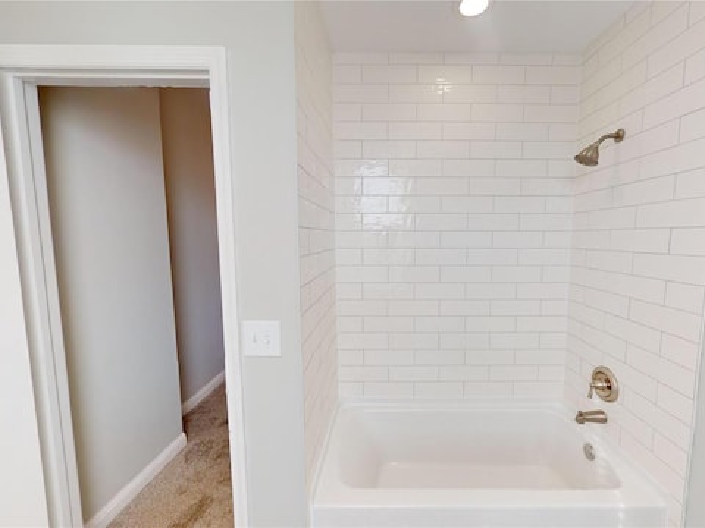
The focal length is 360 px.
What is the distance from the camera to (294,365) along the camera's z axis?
4.00 ft

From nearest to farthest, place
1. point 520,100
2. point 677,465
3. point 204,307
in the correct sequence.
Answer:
point 677,465, point 520,100, point 204,307

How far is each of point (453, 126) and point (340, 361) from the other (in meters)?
1.39

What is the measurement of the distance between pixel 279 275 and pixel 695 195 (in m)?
1.36

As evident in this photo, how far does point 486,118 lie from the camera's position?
180 cm

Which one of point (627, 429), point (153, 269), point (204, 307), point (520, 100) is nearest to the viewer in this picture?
point (627, 429)

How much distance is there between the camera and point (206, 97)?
3.36 meters

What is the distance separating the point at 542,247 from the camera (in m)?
1.83

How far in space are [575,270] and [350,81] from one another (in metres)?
1.51

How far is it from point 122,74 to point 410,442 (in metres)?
2.04

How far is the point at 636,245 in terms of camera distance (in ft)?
4.35

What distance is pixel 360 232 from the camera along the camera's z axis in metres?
1.93

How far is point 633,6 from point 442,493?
2.01 m

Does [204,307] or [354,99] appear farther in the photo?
[204,307]

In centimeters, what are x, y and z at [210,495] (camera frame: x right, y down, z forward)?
(-76, 127, 209)

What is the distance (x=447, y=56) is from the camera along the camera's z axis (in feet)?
5.90

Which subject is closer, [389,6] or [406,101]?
[389,6]

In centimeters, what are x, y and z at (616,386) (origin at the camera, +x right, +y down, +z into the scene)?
(113, 52, 144)

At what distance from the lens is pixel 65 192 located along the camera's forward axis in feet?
5.67

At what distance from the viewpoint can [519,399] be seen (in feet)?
6.36

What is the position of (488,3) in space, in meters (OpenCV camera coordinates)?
(0.51, -0.97, 1.32)

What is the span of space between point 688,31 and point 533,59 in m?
0.74

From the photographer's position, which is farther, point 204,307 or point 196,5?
point 204,307
